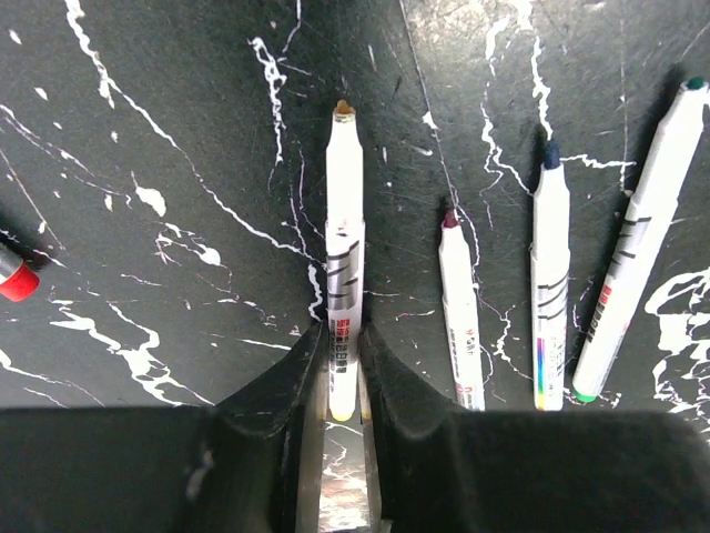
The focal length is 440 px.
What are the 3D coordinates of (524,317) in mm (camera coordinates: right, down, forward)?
(60, 16, 148)

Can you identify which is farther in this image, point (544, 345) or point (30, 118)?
point (544, 345)

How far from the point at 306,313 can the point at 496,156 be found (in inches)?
2.94

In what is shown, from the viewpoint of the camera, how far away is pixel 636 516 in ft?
0.096

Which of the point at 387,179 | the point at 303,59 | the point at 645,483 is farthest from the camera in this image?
the point at 387,179

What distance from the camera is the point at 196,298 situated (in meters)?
0.134

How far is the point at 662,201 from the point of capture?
0.105 meters

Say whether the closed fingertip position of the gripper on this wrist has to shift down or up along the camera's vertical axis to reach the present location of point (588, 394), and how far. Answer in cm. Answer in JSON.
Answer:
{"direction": "down", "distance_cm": 3.0}

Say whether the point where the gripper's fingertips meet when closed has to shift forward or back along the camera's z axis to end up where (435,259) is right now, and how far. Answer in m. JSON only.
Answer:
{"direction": "back", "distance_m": 0.023}

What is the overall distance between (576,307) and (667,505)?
0.128 meters

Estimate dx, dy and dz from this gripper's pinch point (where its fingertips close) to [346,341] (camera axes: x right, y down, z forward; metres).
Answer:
(0.002, 0.004, -0.011)

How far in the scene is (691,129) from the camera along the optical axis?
9.3 cm

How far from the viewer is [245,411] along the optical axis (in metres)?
0.072

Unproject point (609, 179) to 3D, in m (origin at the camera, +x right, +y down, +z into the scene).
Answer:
(0.066, -0.023, 0.109)

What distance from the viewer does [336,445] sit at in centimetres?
21.7

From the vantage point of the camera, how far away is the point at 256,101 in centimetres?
9.1

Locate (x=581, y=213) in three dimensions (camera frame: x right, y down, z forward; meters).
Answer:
(0.063, -0.015, 0.116)

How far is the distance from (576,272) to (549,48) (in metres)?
0.072

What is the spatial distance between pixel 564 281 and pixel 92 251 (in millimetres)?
132

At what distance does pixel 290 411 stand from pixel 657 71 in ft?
0.327

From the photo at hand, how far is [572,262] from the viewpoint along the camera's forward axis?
0.426ft

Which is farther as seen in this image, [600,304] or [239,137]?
[600,304]

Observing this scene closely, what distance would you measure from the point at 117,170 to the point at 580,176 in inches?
4.43

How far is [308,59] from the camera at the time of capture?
0.280 feet

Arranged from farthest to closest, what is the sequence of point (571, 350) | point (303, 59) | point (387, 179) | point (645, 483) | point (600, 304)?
point (571, 350) → point (600, 304) → point (387, 179) → point (303, 59) → point (645, 483)

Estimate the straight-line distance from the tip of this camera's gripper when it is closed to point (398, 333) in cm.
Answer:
2.0

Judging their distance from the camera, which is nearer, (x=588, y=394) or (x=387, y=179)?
(x=387, y=179)
